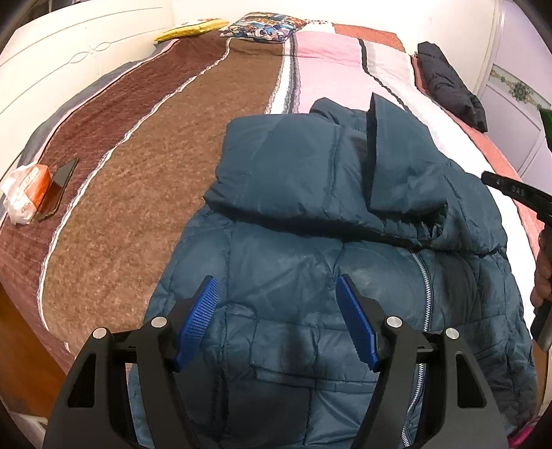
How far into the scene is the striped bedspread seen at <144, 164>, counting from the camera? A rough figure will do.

290 mm

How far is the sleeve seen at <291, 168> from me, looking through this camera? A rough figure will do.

215 mm

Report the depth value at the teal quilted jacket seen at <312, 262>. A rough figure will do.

192 mm

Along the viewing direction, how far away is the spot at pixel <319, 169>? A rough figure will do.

212 mm

